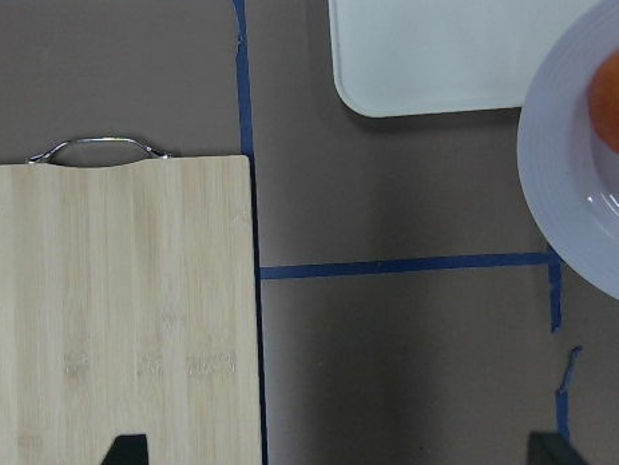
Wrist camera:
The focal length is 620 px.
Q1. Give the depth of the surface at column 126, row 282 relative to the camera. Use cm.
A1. 47.8 cm

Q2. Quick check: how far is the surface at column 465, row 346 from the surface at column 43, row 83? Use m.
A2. 0.397 m

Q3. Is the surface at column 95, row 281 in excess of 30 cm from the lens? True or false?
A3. true

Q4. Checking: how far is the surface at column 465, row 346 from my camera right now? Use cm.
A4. 49.6 cm

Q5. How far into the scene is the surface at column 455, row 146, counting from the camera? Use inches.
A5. 19.7 in

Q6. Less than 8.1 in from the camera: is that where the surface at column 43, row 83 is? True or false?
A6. false

